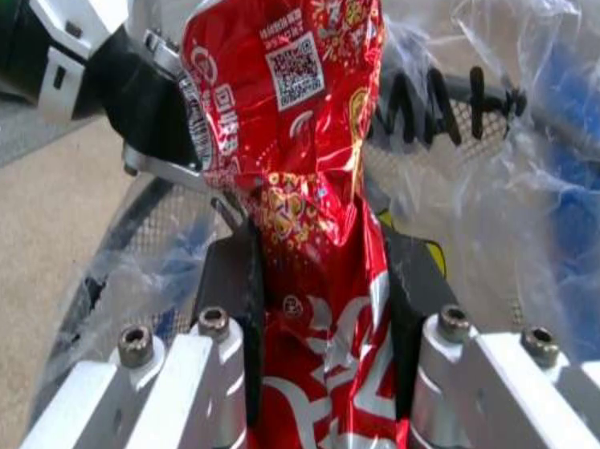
Quick one: the point at (262, 68) or the point at (530, 89), which is farther out from the camera? Answer in a sentence.
The point at (530, 89) sits farther back.
dist the point at (542, 28) to the point at (262, 68)? Tell me briefly.
Roughly 12.3 cm in a straight line.
I'd like the distance from the camera to the point at (216, 291). Tell me briefly.
Around 9.0 cm.
distance from camera to the point at (353, 154)? Tell me briefly.
Roughly 10.4 cm from the viewpoint.
Answer this for the image: the point at (84, 237) closer to the camera than the point at (542, 28)? Return a boolean.
false
Is the point at (44, 212) in excess of 41 cm from the lens? Return a boolean.
true
